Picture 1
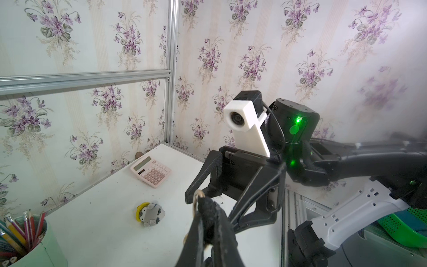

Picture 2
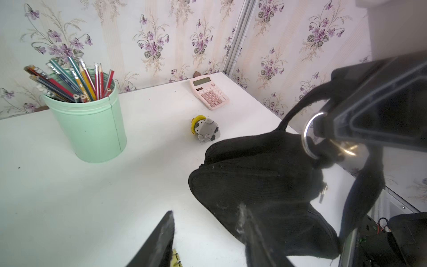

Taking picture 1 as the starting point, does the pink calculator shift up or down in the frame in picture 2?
up
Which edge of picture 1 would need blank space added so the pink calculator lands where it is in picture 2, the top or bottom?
bottom
